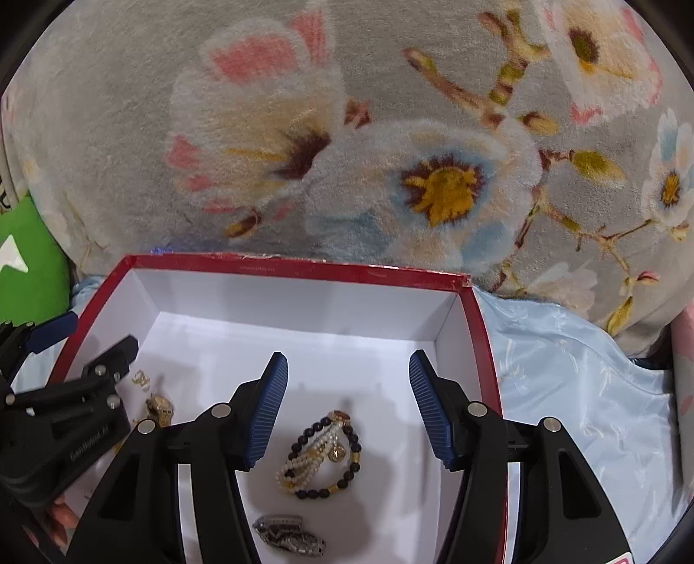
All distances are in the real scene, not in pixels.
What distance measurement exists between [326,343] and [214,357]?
115mm

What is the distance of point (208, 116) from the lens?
0.536ft

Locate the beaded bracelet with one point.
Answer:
[325,451]

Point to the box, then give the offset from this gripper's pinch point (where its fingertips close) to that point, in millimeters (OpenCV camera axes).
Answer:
(304, 265), offset (-36, -57, 82)

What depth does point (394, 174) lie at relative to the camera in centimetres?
20.3

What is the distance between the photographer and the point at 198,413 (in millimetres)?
196

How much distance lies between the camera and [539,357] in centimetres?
21.8

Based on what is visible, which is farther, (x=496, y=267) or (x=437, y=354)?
(x=496, y=267)

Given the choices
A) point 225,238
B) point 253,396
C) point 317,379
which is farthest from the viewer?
point 225,238

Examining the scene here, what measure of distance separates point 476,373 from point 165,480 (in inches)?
6.50

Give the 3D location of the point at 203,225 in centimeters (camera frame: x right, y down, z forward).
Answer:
(-16.1, -7.3, 26.1)

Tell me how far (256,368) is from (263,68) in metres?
0.253

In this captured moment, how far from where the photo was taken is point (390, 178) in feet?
0.680

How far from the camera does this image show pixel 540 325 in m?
0.267

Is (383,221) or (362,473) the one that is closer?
(362,473)

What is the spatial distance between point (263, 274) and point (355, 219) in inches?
3.89

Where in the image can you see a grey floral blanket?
[391, 152]

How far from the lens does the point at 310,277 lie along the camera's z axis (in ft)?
0.705

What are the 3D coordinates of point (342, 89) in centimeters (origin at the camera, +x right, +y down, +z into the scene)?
(-0.4, -14.3, 15.1)

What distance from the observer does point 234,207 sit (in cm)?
23.9
